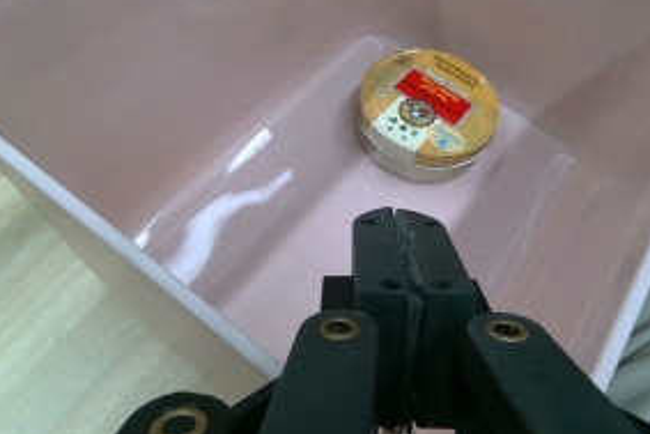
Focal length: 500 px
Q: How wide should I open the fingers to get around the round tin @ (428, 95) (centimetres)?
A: 6.6
